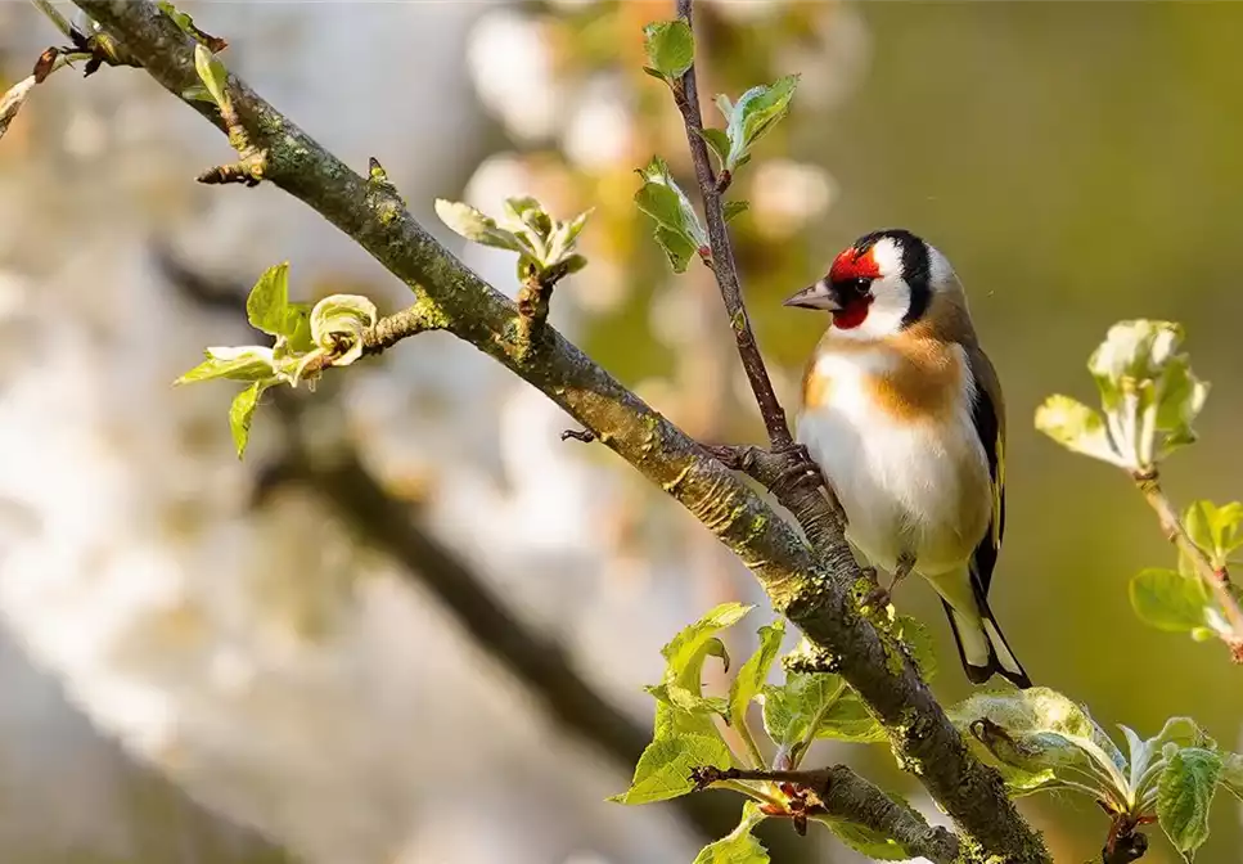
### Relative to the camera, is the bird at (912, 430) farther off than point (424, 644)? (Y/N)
N

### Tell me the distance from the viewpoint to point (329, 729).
81.2 cm

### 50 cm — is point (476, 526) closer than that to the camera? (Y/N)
N

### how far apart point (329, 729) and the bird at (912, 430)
26.6 cm

